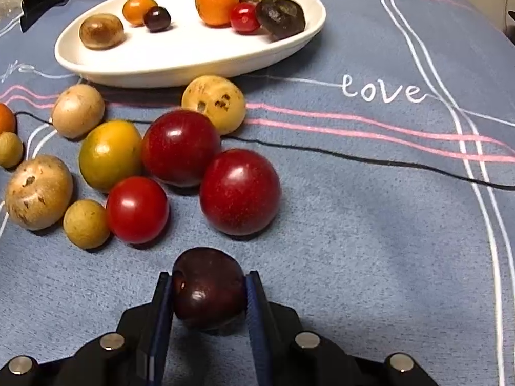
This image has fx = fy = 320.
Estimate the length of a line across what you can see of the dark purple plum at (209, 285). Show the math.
Physical size ≈ 3.3 cm
Endpoints: (209, 247), (209, 332)
Apparent size = 332 − 247 = 85 px
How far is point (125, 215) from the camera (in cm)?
14.3
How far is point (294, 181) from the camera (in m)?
0.166
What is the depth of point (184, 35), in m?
0.276
